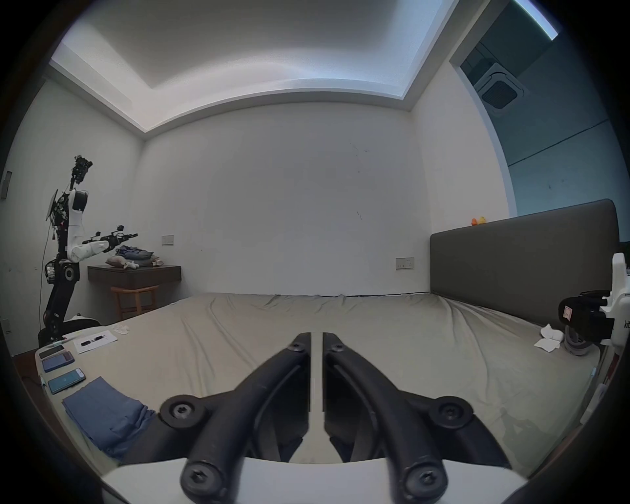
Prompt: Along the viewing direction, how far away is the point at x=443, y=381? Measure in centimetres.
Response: Roughly 33.7 cm.

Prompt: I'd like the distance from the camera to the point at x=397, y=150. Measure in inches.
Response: Estimated at 58.1 in.

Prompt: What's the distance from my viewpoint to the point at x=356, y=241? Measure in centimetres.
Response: 146.4 cm from the camera.

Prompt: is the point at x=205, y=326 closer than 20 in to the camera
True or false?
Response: false

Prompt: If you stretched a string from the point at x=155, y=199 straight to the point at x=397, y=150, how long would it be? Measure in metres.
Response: Just about 2.512 m.

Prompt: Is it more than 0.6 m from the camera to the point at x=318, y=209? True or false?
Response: true

